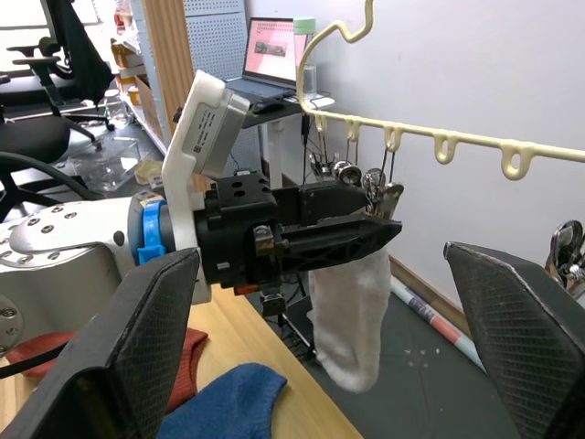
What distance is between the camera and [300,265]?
0.592 feet

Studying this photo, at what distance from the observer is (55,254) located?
159 millimetres

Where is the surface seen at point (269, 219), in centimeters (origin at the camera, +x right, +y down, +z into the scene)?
(-1.0, -0.2, 17.5)

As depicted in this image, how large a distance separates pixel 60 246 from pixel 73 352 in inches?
4.63

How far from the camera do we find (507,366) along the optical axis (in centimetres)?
7.6

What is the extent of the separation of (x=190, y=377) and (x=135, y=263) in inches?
7.94

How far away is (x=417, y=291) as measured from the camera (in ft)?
4.31

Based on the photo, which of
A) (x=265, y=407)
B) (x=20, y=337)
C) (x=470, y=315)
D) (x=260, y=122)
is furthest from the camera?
(x=260, y=122)

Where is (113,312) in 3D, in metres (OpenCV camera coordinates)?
(-0.034, 0.017, 0.068)

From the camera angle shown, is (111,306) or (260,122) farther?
(260,122)

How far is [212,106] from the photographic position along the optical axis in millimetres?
150

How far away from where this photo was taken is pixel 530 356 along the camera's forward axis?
6.9cm

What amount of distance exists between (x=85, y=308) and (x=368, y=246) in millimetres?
142

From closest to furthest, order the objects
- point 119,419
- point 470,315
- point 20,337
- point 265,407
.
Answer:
point 119,419, point 470,315, point 20,337, point 265,407

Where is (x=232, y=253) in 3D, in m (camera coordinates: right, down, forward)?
(-0.028, 0.015, 0.173)

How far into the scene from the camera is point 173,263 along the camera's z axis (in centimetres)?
8.7

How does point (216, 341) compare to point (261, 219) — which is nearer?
point (261, 219)

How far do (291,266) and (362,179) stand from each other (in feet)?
0.27

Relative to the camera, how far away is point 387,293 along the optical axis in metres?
0.24

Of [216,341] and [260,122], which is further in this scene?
[260,122]

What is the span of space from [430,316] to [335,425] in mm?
1058

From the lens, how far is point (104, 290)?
171mm
